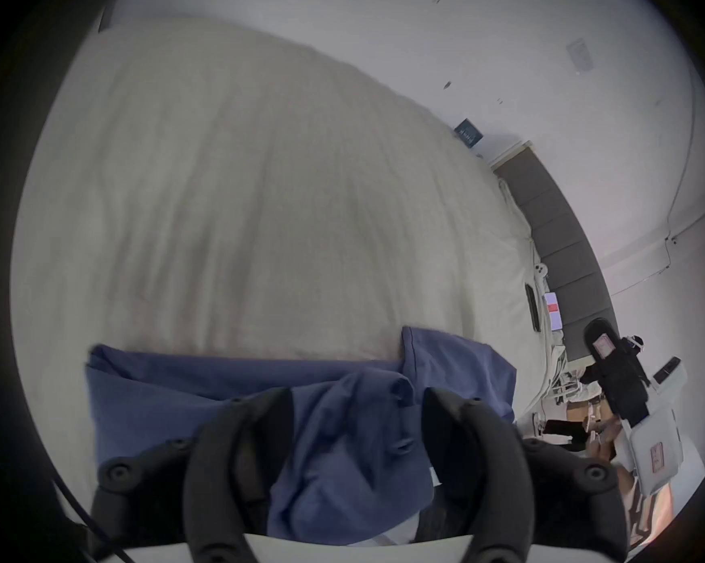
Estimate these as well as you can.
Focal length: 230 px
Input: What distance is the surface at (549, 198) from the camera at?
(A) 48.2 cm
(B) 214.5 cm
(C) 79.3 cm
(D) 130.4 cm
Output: C
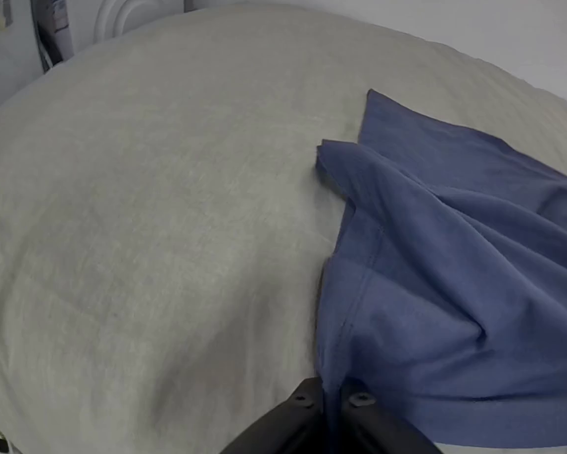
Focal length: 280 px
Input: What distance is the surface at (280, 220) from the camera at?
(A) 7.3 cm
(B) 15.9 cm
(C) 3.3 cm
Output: B
